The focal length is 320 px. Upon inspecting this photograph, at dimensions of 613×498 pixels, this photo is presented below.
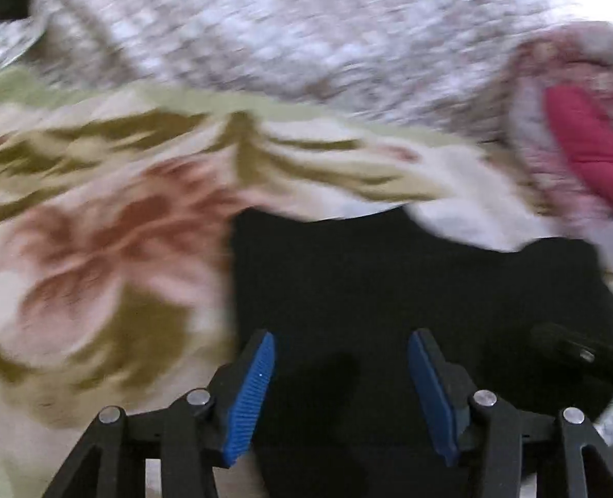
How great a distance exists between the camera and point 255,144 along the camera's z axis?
0.319 metres

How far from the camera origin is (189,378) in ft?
0.450

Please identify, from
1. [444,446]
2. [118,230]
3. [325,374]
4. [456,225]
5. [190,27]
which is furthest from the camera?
[190,27]

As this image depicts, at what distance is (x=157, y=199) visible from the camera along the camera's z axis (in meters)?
0.214

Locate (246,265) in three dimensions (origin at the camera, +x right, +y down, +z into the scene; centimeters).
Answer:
(-3.6, 1.0, 18.9)

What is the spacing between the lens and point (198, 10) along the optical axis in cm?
32.2

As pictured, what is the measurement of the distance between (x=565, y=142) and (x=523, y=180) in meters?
0.112

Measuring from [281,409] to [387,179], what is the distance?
0.830ft

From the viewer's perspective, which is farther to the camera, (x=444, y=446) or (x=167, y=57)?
(x=167, y=57)

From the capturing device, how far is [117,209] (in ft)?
0.686

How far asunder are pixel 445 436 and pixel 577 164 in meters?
0.553

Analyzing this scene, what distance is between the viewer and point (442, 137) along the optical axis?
446 millimetres

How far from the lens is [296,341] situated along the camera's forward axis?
0.142 meters

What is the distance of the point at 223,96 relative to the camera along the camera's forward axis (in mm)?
363

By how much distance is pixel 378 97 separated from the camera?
0.454 m

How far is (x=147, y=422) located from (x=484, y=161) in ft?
1.618

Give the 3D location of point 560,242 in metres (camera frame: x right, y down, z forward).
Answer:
(0.269, -0.008, 0.258)

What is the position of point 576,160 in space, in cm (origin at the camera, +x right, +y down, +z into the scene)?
(44.7, -15.3, 37.2)

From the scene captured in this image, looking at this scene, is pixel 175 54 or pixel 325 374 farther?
pixel 175 54

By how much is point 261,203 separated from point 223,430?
0.204 metres

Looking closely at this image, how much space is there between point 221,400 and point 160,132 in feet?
0.994

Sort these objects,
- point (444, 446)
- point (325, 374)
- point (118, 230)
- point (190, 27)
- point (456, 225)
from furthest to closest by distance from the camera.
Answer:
point (190, 27), point (456, 225), point (118, 230), point (325, 374), point (444, 446)
